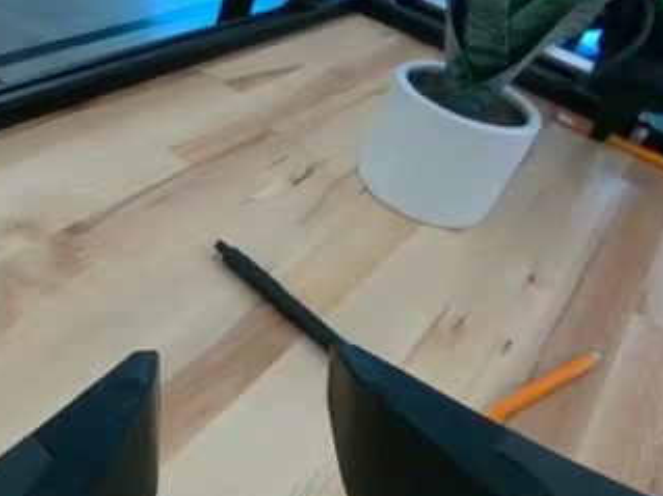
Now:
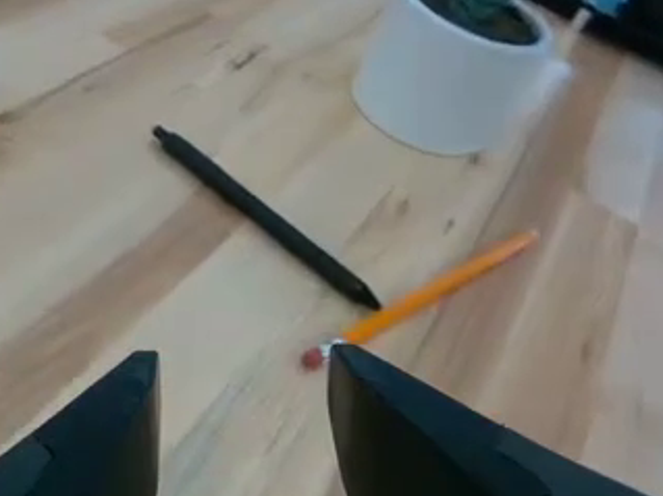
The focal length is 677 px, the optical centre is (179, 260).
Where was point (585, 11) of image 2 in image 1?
[641, 129]
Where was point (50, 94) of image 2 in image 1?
[119, 207]
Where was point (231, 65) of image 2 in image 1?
[291, 180]
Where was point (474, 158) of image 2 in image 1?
[531, 277]
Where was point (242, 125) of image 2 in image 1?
[300, 240]
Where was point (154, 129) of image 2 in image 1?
[216, 243]
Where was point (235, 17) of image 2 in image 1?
[295, 134]
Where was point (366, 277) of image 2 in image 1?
hidden
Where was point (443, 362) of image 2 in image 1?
hidden
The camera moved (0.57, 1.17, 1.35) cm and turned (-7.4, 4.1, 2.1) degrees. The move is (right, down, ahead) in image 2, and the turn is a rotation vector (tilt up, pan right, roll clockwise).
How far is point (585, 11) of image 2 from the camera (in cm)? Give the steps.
Match in image 1: (641, 129)
Lens distortion: too large to triangulate
Depth by eye ≈ 62.6 cm
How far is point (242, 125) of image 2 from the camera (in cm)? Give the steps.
Match in image 1: (300, 240)
Lens distortion: small
Corrected for the turn = (300, 240) rotated by (7.4, -4.1, -2.1) degrees = (249, 149)
Parallax in y = 149 - 125 = 24 px
Pixels from centre = 149 - 260 = -111 px
Depth = (focal length · move down - pixels from centre · move ahead) / parallax = (677 · 1.17 - (-111) · 1.35) / 24 = (792.09 - (-149.85)) / 24 = 941.94 / 24 = 39.2 cm
